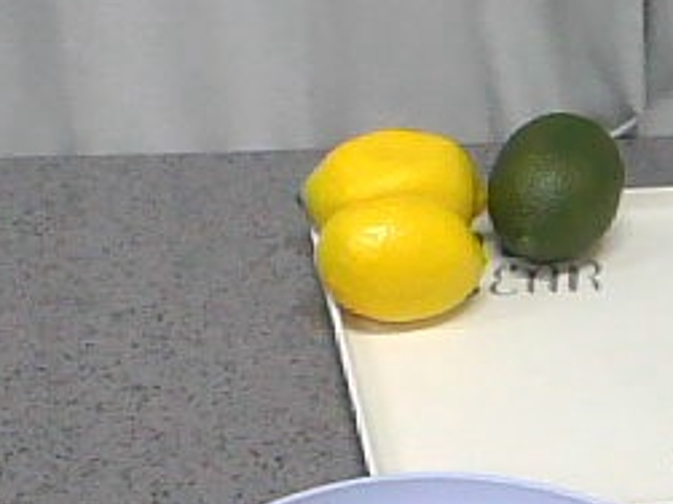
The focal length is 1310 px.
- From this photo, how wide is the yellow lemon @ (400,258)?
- 7.6 centimeters
